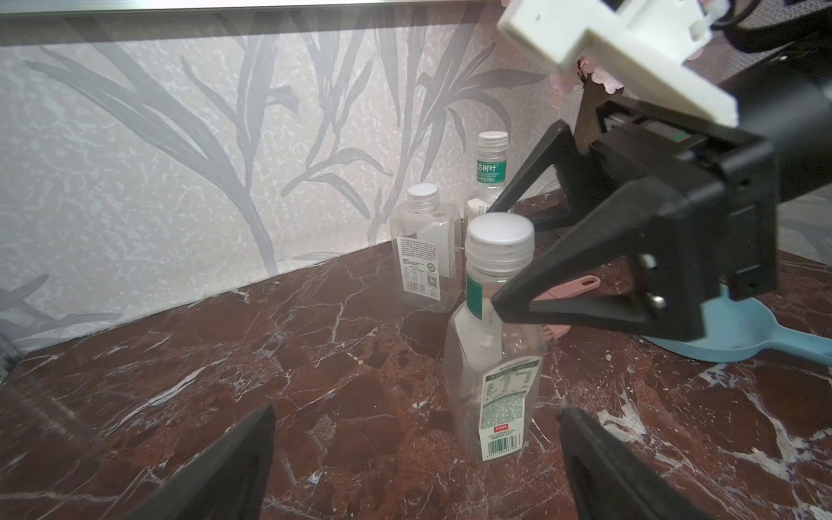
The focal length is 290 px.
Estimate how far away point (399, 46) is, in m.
0.513
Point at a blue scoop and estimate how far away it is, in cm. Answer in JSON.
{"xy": [743, 329], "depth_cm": 33.9}
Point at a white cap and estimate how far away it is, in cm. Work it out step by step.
Position in the image: (501, 233)
Endpoints: (465, 243), (534, 243)
Size in pixels = 534 - 465 = 69 px
Actual size ~ 3.9 cm
Depth = focal length * actual size / size in pixels = 290 * 3.9 / 69 = 16.4 cm
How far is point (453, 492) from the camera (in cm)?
24.2
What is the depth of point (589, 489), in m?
0.077
